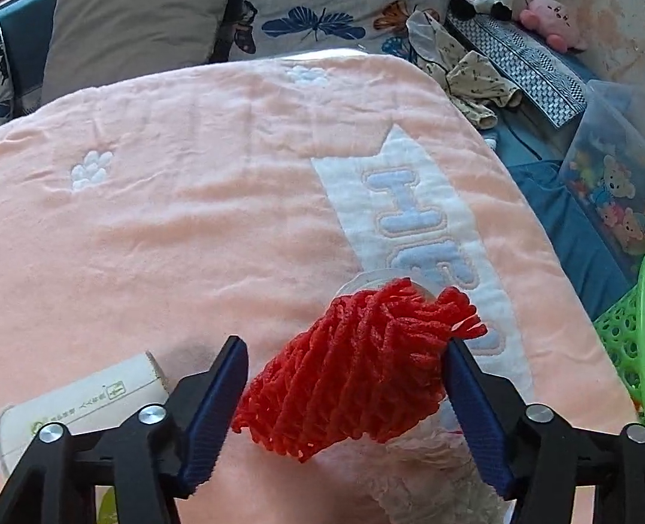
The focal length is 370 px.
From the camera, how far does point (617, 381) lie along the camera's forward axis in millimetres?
175

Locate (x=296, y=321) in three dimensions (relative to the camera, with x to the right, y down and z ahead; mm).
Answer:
(-14, 32, 197)

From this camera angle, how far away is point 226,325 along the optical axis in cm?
19.2

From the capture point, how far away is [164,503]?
2.02 inches

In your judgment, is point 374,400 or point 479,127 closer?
point 374,400

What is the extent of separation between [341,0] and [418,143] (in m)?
0.769

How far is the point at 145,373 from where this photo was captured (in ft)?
0.415

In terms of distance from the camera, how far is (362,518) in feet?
0.472

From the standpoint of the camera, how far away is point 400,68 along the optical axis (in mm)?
339

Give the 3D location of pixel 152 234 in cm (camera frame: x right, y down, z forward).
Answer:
(-11.0, -1.7, 22.0)

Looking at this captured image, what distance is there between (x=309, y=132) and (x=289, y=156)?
0.108 feet

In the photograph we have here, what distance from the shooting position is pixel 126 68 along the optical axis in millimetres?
710

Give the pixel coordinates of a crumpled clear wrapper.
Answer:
(438,482)

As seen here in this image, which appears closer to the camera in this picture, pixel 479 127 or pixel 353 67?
pixel 353 67

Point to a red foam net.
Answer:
(360, 369)

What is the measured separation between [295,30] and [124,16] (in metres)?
0.444

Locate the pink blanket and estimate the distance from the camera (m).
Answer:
[163, 213], 0.229 m

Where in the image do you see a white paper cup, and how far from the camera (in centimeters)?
[85,411], 11.0 centimeters

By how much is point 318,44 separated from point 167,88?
0.655 m

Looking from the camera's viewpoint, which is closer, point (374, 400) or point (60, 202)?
point (374, 400)

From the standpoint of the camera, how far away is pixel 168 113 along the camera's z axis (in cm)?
28.7
